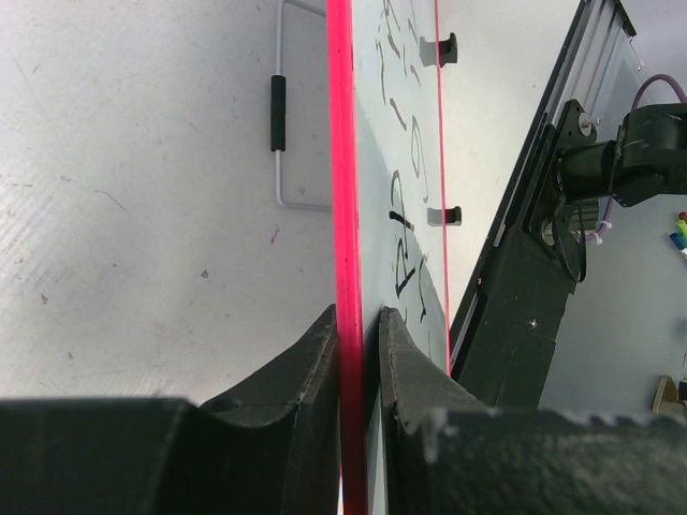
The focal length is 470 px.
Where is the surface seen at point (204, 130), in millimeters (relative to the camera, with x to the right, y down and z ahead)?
(-90, -83, 311)

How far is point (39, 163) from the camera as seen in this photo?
0.261m

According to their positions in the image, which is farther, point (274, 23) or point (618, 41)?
point (618, 41)

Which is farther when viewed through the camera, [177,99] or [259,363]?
[259,363]

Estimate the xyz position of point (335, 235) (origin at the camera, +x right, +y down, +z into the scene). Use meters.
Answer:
(-0.002, -0.005, 0.116)

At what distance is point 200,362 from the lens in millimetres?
304

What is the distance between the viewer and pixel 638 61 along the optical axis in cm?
67.1

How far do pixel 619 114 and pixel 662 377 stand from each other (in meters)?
0.412

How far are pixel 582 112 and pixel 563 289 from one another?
22.7cm

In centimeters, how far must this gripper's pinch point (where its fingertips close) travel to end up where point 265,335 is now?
19.3

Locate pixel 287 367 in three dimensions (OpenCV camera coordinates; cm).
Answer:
(-1.1, 2.2, 9.5)

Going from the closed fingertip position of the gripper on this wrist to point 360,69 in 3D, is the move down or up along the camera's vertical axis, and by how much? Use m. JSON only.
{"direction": "up", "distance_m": 0.069}

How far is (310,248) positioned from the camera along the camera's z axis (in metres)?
0.352

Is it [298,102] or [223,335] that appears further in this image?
[298,102]

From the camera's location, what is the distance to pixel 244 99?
327mm

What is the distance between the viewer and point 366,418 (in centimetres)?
11.0

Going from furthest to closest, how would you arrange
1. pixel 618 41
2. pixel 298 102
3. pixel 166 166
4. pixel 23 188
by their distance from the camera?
pixel 618 41 > pixel 298 102 > pixel 166 166 > pixel 23 188

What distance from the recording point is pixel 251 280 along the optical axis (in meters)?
0.326

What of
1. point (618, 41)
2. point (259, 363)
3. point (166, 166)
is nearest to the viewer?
point (166, 166)

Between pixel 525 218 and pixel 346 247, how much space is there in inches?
16.99

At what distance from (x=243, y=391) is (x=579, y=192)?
0.520 metres

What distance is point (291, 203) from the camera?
34.4cm

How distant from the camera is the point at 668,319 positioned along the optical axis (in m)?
0.709

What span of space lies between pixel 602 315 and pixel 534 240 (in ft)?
0.605

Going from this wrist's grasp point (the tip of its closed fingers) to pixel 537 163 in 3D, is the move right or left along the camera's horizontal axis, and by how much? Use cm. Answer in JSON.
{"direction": "right", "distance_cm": 21.3}

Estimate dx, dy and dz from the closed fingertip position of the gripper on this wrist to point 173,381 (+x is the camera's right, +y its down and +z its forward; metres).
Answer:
(-0.111, 0.058, 0.146)

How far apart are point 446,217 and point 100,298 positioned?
26.3 centimetres
